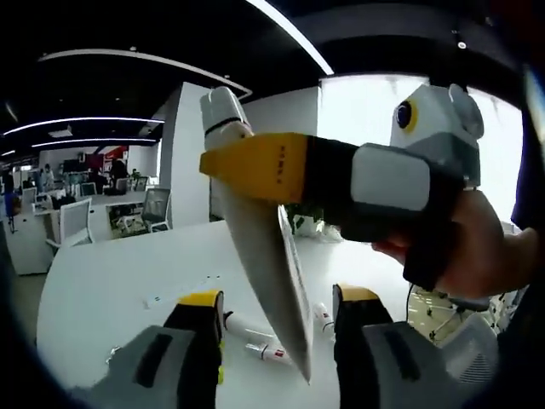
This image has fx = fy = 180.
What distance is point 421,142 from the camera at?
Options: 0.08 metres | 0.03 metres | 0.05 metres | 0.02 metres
0.08 metres
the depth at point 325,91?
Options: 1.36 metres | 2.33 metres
2.33 metres
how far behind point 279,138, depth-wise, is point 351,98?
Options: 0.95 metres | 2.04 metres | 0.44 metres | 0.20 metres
2.04 metres
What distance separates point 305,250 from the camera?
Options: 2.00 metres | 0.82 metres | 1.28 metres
0.82 metres
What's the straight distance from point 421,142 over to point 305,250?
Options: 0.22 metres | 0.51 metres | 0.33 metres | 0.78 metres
0.78 metres
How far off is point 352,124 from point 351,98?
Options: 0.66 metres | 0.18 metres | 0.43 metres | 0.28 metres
0.43 metres
